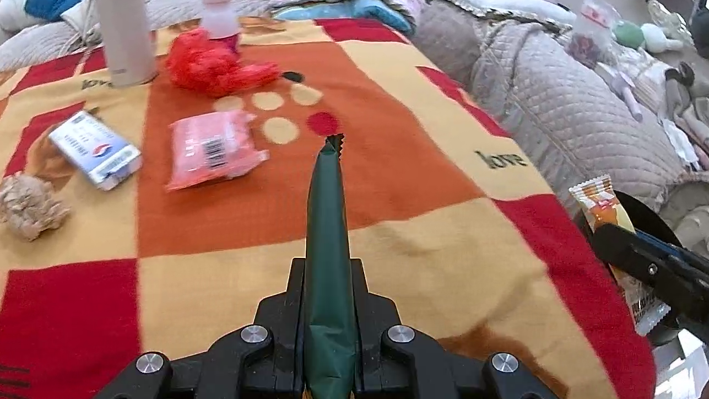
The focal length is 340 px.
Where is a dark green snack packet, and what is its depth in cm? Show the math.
Position in the image: (326, 247)
Edge pixels: (302, 302), (353, 298)
Size in pixels = √((353 - 302)² + (302 - 298)²) = 51 px
Real size ≈ 1.4 cm
Distance from the camera = focal length · real size / size in pixels = 340 · 1.4 / 51 = 9.3 cm
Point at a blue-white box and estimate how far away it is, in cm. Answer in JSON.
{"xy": [95, 148], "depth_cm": 24.2}
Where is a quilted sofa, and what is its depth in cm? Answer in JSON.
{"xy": [577, 104], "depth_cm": 72.7}
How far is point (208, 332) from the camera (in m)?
0.166
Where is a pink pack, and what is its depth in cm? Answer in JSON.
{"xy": [214, 148], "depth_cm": 23.7}
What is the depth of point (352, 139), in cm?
28.9
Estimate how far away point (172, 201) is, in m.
0.232
